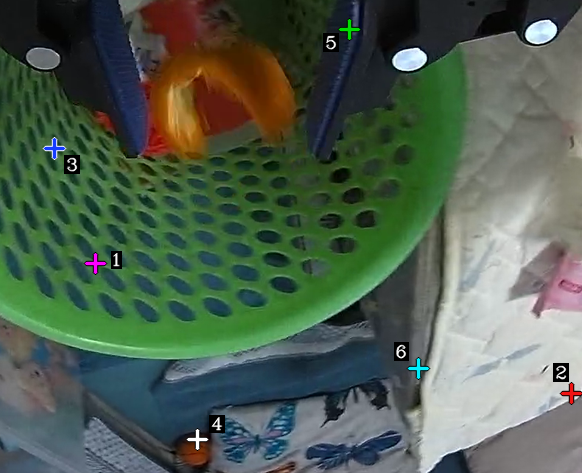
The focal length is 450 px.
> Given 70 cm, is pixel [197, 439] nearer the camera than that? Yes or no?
no
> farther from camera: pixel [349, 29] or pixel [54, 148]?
pixel [54, 148]
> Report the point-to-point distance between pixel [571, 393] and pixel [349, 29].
66.1 cm
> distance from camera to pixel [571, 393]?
53.7 cm
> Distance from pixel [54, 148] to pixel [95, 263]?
9.6 cm
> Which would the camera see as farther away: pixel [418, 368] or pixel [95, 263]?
pixel [418, 368]
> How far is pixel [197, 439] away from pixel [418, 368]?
85.2 cm
